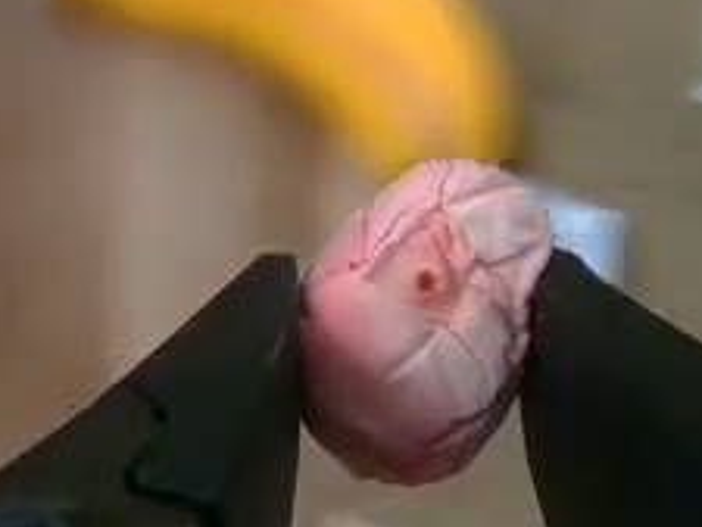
1. how long is the thing, the small pink fruit
1: 33 millimeters
2: 19 millimeters
3: 55 millimeters
4: 94 millimeters
1
2. the small pink fruit broader than 43 millimeters
1: No
2: Yes
1
3. Guess how far the small pink fruit is from the lens.
1: 54 millimeters
2: 161 millimeters
3: 93 millimeters
4: 31 millimeters
3
